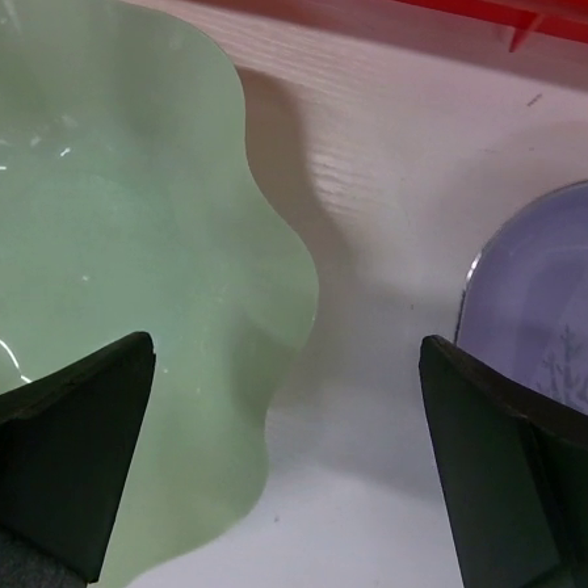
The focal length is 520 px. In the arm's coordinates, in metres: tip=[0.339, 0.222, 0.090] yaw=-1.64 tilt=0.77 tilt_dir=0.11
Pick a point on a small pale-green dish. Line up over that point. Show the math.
Small pale-green dish: at (70, 204)
Going straight down, the gripper lands at: (320, 305)
Error right in the image ≈ -0.112 m
Error up in the image ≈ 0.042 m
Image right, in the arm's axes = (cos(yaw), sin(yaw)) = (cos(-1.64), sin(-1.64)) = (-0.069, -0.998)
Image up, in the arm's axes = (-sin(yaw), cos(yaw)) = (0.998, -0.069)
Move = error right * image right + error up * image up = -0.112 * (-0.069, -0.998) + 0.042 * (0.998, -0.069) = (0.050, 0.109) m
New position = tip + move = (0.339, 0.222) + (0.050, 0.109) = (0.389, 0.331) m
Length of the move = sqrt(0.050^2 + 0.109^2) = 0.120 m
Lined up to begin with (within 0.02 m)? 0.120 >= 0.02, so no
